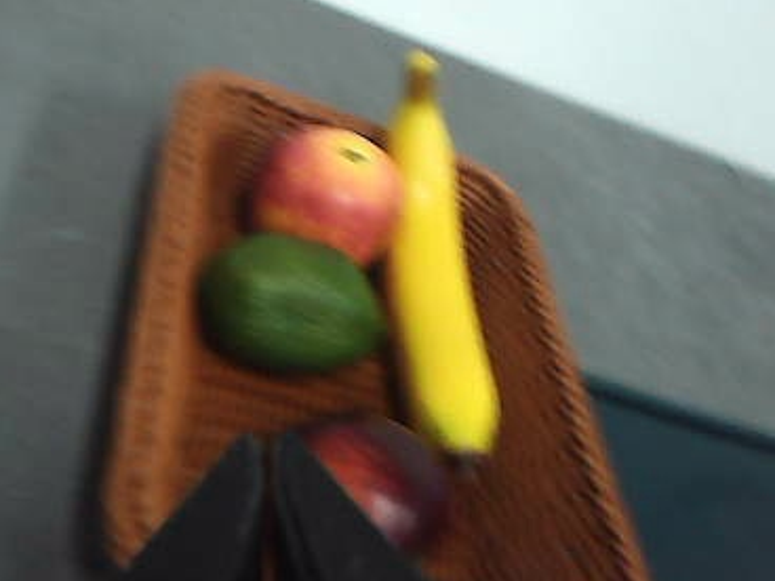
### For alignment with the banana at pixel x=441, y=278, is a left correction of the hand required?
No.

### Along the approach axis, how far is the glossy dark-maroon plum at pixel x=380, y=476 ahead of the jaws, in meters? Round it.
The glossy dark-maroon plum at pixel x=380, y=476: 0.16 m.

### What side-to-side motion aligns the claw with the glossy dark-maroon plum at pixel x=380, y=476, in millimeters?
36 mm right, approximately.

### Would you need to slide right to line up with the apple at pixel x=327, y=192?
Yes.

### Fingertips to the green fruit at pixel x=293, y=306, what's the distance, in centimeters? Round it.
Estimated at 26 cm.

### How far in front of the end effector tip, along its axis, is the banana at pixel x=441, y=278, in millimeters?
294 mm forward.

